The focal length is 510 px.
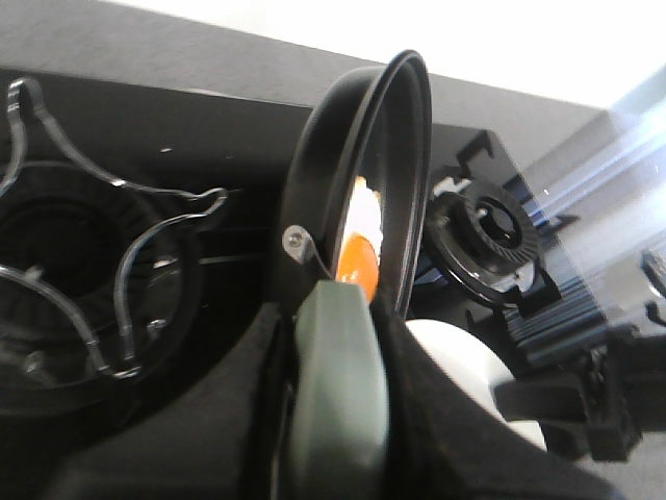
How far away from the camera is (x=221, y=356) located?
0.35 m

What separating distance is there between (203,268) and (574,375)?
0.28m

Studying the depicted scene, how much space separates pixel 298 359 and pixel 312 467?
0.079 ft

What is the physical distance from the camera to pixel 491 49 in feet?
2.35

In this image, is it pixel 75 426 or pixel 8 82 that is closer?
pixel 75 426

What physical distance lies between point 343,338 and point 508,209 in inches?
21.41

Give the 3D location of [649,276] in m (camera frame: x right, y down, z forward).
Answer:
(0.197, 0.031, 0.321)

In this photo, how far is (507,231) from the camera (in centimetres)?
57.2

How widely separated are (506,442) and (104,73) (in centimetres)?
46.1

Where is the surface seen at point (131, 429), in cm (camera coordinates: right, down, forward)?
(-2.6, 2.6, 6.5)

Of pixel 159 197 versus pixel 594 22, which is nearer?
pixel 159 197

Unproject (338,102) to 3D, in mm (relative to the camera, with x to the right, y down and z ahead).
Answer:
(2, -42, 174)

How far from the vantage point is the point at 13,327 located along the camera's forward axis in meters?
0.27

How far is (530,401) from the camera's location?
0.38 meters

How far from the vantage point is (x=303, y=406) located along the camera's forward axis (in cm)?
7.9

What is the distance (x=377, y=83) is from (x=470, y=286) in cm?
38.7

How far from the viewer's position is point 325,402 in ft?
0.26

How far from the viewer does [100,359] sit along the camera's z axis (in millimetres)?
301

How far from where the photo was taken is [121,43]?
0.47 m

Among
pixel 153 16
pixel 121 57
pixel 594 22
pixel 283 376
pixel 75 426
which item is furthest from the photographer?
pixel 594 22

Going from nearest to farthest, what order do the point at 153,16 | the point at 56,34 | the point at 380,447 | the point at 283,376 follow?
the point at 380,447, the point at 283,376, the point at 56,34, the point at 153,16

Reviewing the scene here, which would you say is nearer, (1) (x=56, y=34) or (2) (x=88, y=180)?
(2) (x=88, y=180)

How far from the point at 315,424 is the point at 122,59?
0.47 meters
